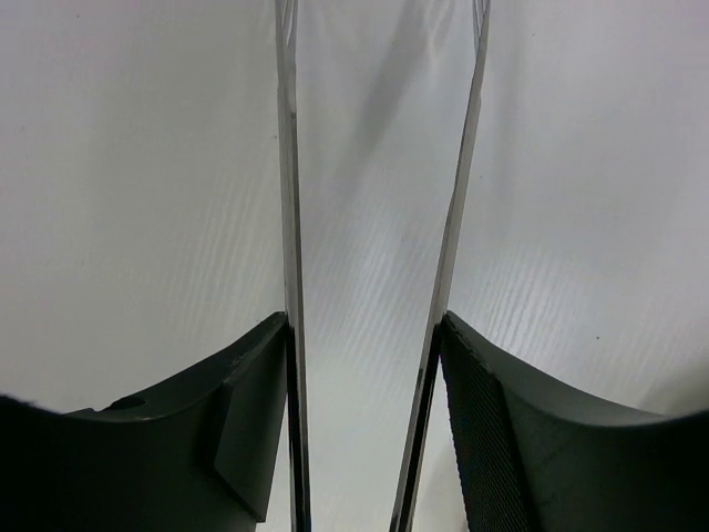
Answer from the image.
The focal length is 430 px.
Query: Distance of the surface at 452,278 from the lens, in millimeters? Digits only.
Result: 240
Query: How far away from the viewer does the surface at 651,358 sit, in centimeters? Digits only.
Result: 24.4
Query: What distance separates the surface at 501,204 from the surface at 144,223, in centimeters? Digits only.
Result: 19.6
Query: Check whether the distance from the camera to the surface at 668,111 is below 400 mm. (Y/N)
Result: Y
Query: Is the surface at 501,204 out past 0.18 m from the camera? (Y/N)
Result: Y
